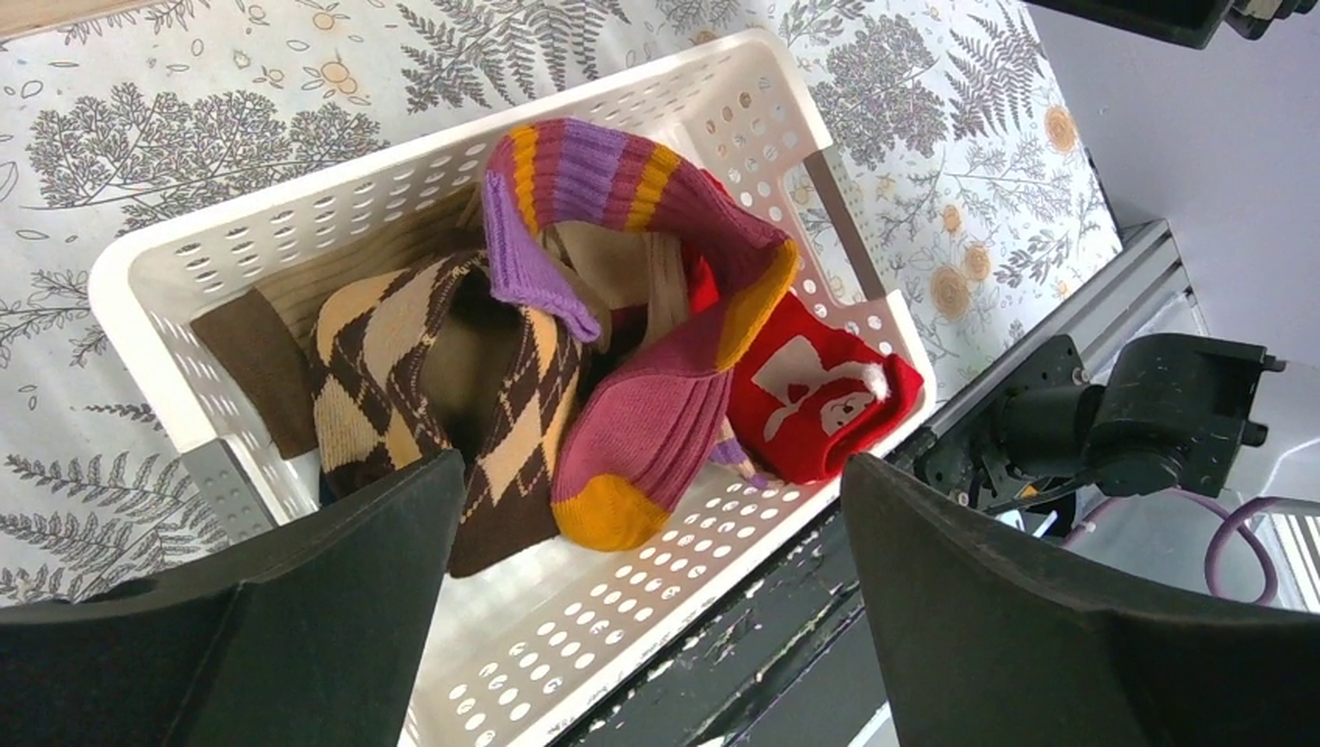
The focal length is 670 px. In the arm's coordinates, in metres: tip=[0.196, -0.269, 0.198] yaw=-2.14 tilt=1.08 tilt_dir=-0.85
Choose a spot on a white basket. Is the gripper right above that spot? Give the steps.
White basket: at (547, 626)
Where the gripper would land: (509, 468)
Error right in the image ~ 0.032 m
Error up in the image ~ -0.071 m
Image right, in the arm's axes = (cos(yaw), sin(yaw)) = (cos(-2.14), sin(-2.14)) = (-0.539, -0.842)
Image up, in the arm's axes = (-sin(yaw), cos(yaw)) = (0.842, -0.539)
Move = error right * image right + error up * image up = 0.032 * (-0.539, -0.842) + (-0.071) * (0.842, -0.539) = (-0.077, 0.011) m
New position = tip + move = (0.196, -0.269) + (-0.077, 0.011) = (0.119, -0.258) m
Length of the move = sqrt((-0.077)**2 + 0.011**2) = 0.078 m
Lined up (within 0.02 m)? 0.078 >= 0.02, so no
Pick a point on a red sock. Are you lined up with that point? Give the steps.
Red sock: at (822, 396)
Where the gripper would land: (509, 468)
Error right in the image ~ 0.162 m
Error up in the image ~ 0.038 m
Image right, in the arm's axes = (cos(yaw), sin(yaw)) = (cos(-2.14), sin(-2.14)) = (-0.539, -0.842)
Image up, in the arm's axes = (-sin(yaw), cos(yaw)) = (0.842, -0.539)
Move = error right * image right + error up * image up = 0.162 * (-0.539, -0.842) + 0.038 * (0.842, -0.539) = (-0.055, -0.157) m
New position = tip + move = (0.196, -0.269) + (-0.055, -0.157) = (0.141, -0.426) m
Length of the move = sqrt((-0.055)**2 + (-0.157)**2) = 0.166 m
Lined up (within 0.02 m)? 0.166 >= 0.02, so no
